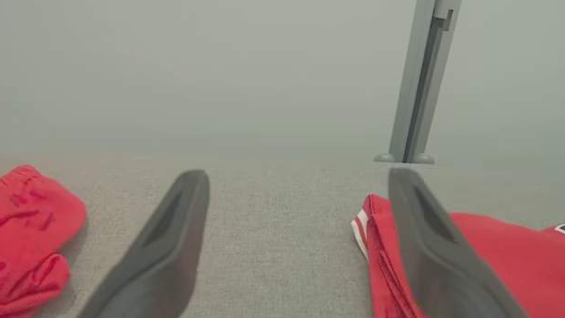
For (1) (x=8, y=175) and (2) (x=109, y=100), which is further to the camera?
(2) (x=109, y=100)

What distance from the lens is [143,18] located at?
0.724 meters

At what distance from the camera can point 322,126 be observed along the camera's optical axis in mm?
804

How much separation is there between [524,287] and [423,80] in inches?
22.60

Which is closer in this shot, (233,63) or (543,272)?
(543,272)

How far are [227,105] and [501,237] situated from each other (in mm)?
566

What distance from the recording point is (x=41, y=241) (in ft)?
0.929

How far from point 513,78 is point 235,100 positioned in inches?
19.18

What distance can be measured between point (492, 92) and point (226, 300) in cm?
67.3

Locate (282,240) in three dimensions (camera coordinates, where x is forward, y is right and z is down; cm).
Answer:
(34.5, 0.0, 6.2)

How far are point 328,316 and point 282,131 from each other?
553 mm

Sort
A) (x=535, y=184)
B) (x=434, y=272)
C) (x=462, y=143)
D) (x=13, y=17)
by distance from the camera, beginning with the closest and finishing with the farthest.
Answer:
(x=434, y=272) < (x=535, y=184) < (x=13, y=17) < (x=462, y=143)

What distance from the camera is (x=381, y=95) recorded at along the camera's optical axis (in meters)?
0.779

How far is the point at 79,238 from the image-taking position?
340 mm

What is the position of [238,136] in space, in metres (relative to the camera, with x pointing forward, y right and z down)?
(0.815, -0.078, -0.039)

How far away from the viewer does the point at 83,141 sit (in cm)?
81.0

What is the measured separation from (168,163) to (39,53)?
17.39 inches

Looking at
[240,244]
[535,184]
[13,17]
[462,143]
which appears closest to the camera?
[240,244]

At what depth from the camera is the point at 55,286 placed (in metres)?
0.268

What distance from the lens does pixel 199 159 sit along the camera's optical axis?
482mm

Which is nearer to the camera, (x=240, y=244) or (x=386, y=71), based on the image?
(x=240, y=244)

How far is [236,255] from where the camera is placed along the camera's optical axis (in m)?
0.326

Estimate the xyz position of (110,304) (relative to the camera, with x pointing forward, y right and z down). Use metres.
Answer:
(0.071, -0.026, 0.022)
